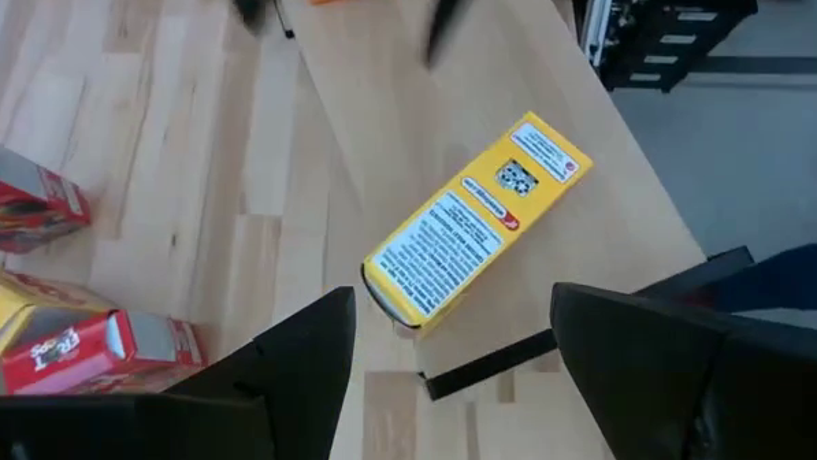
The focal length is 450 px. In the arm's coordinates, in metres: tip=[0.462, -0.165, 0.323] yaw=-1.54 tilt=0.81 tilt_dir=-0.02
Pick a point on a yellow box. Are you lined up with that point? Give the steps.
Yellow box: pixel (475, 234)
Going straight down, the gripper lands at: (409, 409)
Offset right in the picture: about 0.024 m
Offset up in the picture: about 0.061 m
Picture right, in the arm's axes = (cos(yaw), sin(yaw)) = (cos(-1.54), sin(-1.54)) = (0.031, -1.000)
Picture up, in the arm's axes = (-sin(yaw), cos(yaw)) = (1.000, 0.031)
Move = offset right * picture right + offset up * picture up = 0.024 * (0.031, -1.000) + 0.061 * (1.000, 0.031) = (0.062, -0.022) m
Target = tip + move = (0.462, -0.165) + (0.062, -0.022) = (0.524, -0.187) m
Length of the move = sqrt(0.062^2 + (-0.022)^2) = 0.066 m
Lined up (within 0.02 m)? 0.066 >= 0.02, so no
